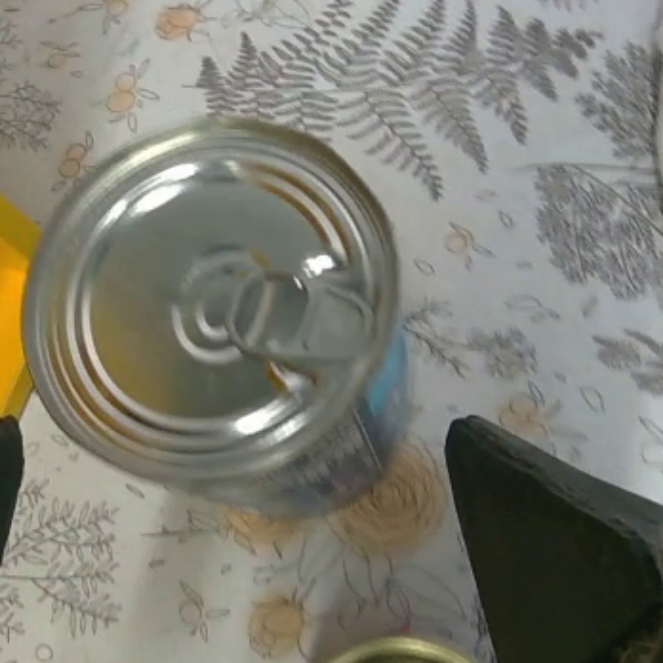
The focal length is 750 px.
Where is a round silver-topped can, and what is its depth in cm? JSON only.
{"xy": [218, 349], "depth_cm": 16.3}
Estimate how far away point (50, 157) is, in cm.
32.3
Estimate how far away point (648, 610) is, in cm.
7.8
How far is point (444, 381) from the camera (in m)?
0.25
